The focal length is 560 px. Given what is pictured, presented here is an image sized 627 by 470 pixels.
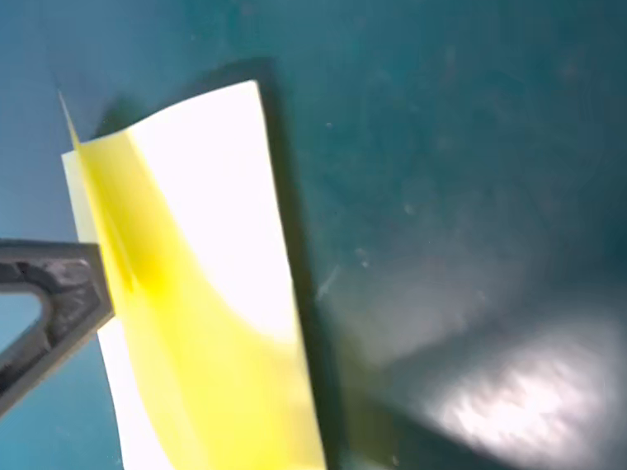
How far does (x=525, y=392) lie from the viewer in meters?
0.077

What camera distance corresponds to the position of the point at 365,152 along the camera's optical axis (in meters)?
0.088

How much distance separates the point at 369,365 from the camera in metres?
0.095

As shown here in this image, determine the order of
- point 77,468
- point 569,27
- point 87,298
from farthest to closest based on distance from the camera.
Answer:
point 77,468 → point 87,298 → point 569,27

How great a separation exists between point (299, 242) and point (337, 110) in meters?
0.023

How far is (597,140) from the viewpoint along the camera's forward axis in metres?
0.066

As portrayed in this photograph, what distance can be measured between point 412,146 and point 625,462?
0.048 meters

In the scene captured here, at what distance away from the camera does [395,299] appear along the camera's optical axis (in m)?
0.090

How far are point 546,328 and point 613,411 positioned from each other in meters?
0.012

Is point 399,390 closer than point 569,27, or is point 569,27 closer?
point 569,27

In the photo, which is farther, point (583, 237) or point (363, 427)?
point (363, 427)

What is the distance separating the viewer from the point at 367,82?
86mm

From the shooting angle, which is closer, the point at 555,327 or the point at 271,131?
the point at 555,327

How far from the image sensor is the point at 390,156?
0.280 feet

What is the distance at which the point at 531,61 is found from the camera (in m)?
0.070

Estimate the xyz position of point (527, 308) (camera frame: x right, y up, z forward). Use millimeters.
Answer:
(29, -9, 75)

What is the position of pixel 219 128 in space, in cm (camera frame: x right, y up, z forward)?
(-1.8, 1.9, 10.5)

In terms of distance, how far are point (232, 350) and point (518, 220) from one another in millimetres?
66

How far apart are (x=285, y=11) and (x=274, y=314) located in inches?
1.98

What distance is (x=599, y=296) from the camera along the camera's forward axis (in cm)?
6.9

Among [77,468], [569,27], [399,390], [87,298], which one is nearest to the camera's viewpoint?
[569,27]

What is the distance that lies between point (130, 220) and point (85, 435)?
10.5 centimetres

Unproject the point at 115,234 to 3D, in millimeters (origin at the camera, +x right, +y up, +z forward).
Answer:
(-49, 0, 134)
